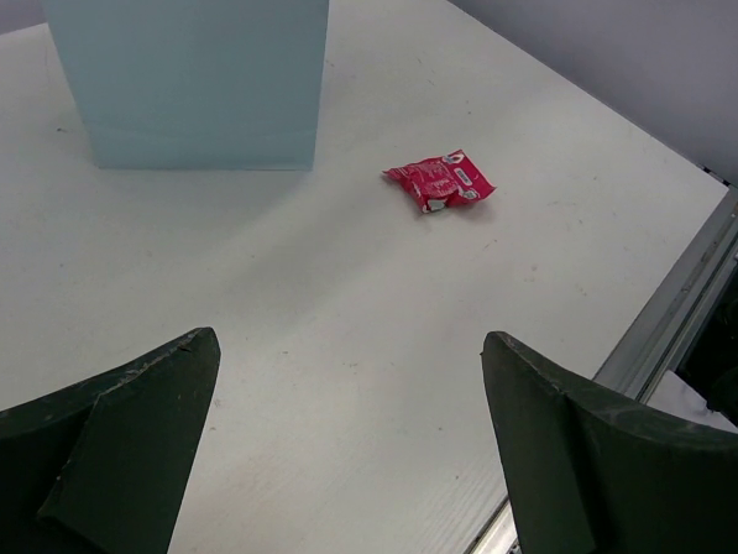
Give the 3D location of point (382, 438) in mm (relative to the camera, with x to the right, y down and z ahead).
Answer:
(11, 126, 375)

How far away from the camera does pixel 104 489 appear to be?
0.281ft

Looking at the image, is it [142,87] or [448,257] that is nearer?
[142,87]

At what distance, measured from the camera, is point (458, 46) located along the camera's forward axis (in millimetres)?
694

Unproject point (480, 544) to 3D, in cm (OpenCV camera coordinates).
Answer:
(8.1, 19.4, 34.7)

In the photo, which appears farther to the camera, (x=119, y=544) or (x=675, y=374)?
(x=675, y=374)

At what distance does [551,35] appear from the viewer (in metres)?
0.727

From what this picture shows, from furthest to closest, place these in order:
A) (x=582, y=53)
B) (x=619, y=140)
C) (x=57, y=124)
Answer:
(x=582, y=53), (x=619, y=140), (x=57, y=124)

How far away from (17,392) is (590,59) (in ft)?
2.595

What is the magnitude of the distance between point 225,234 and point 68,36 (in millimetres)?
188

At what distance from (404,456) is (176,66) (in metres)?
0.351

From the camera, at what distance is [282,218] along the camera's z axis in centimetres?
47.2

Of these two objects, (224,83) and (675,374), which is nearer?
(224,83)

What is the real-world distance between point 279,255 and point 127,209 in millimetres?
146

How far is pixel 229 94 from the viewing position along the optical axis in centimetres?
41.1

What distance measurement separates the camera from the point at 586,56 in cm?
70.9

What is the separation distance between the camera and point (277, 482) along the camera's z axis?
34.4cm

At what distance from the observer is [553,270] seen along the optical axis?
500 mm

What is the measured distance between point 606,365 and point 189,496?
0.372 m

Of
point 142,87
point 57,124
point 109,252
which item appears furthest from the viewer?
point 57,124

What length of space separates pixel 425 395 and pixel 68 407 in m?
0.341

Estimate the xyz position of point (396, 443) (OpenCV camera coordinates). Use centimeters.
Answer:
(2.1, 12.9, 37.5)

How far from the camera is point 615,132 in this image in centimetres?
65.2
